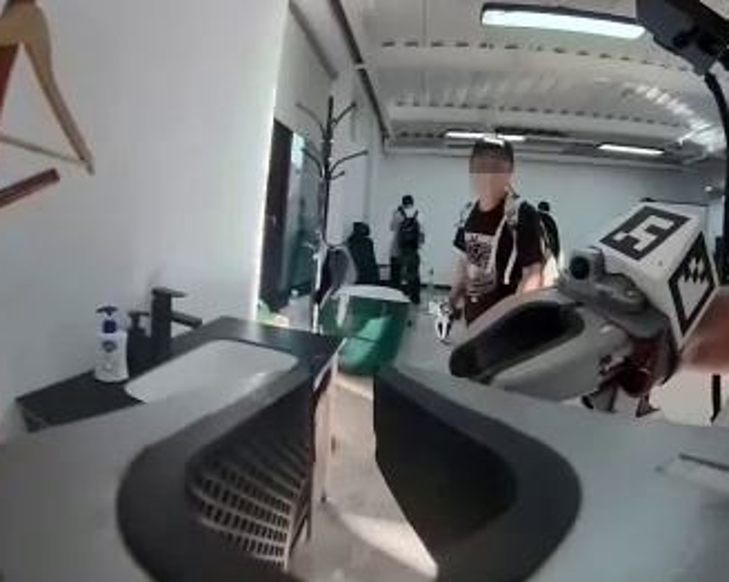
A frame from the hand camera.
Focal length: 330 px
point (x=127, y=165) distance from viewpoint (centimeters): 68.0
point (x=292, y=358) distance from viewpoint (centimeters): 99.6
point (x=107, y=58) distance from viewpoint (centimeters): 51.5
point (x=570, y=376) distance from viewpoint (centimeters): 17.8
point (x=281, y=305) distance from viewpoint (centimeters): 241.0
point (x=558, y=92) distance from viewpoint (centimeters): 290.8
